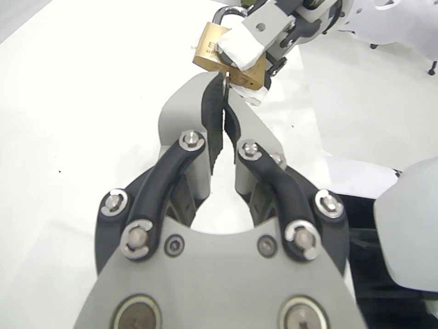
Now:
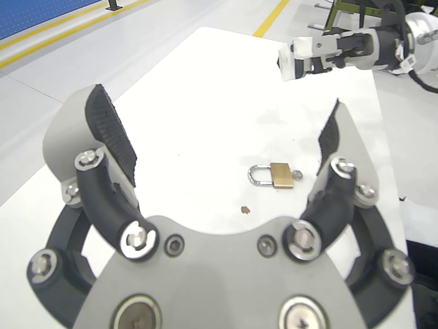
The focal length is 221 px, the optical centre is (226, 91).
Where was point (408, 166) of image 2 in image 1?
[316, 116]
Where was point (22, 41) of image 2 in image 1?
out of view
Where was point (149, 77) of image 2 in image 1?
[4, 48]
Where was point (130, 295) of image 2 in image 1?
on the gripper
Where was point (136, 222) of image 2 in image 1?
on the gripper
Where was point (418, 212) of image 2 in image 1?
[333, 163]
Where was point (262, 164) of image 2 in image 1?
hidden
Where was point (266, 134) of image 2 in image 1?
hidden
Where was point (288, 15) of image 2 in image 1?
out of view
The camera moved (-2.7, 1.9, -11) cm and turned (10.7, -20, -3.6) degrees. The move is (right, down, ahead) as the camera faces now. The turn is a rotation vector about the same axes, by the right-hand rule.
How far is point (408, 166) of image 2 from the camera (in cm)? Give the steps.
In image 1: (316, 116)
Lens distortion: too large to triangulate
Estimated depth ≈ 116.2 cm
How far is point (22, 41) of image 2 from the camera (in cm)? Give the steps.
In image 1: out of view, so can't triangulate
Estimated depth ≈ 173.7 cm
